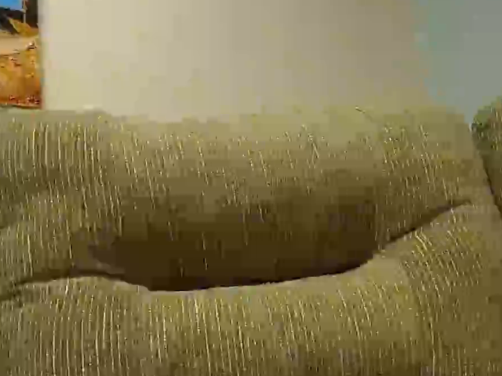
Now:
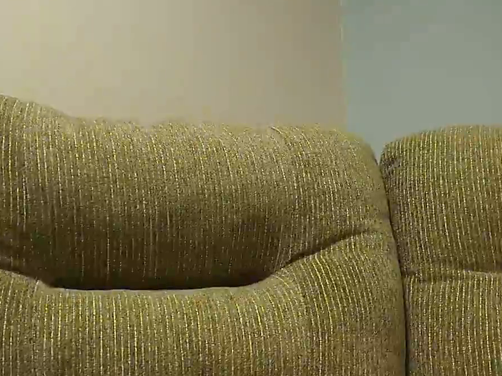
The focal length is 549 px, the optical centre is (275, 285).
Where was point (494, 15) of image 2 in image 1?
out of view
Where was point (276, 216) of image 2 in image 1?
[371, 196]
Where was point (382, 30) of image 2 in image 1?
[454, 1]
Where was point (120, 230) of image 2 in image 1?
[214, 228]
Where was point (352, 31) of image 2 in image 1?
[423, 7]
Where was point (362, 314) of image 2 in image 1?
[473, 289]
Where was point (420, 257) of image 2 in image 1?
out of view
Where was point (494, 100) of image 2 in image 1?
out of view
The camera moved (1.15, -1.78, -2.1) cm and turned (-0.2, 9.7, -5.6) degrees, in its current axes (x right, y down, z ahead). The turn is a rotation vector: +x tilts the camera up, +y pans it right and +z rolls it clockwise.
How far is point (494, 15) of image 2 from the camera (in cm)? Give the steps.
Same point in image 1: out of view, so can't triangulate
Depth ≈ 137.0 cm
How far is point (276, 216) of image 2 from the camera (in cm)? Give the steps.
Same point in image 1: (371, 196)
Lens distortion: small
Corrected for the turn = (371, 196) rotated by (0.2, -9.7, 5.6) degrees = (285, 201)
Shift in y = 201 − 216 = -15 px
Pixels from centre = 201 − 285 = -84 px
Depth = (focal length × move down − pixels from centre × move ahead) / shift = (549 × (-1.78) − (-84) × (-2.1)) / (-15) = (-977.22 − 176.4) / (-15) = -1153.62 / (-15) = 76.9 cm
